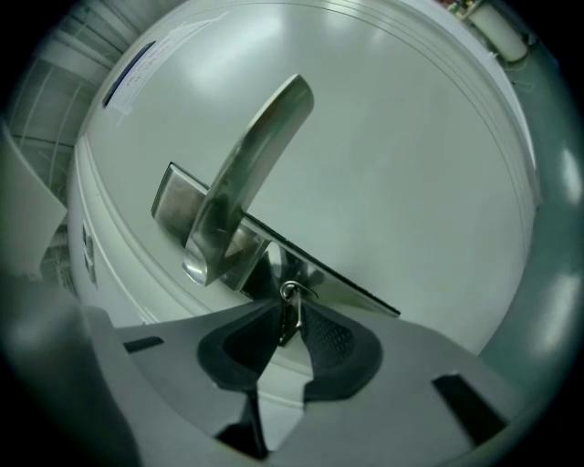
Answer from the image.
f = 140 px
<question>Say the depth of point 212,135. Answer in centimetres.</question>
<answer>11.8 centimetres</answer>
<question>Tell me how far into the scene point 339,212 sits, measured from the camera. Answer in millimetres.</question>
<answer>120 millimetres</answer>
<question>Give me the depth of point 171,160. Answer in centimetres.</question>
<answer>12.2 centimetres</answer>
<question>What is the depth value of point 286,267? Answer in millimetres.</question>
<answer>119 millimetres</answer>
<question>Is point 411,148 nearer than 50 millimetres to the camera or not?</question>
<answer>no</answer>
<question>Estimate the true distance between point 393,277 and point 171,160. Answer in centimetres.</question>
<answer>28.5 centimetres</answer>
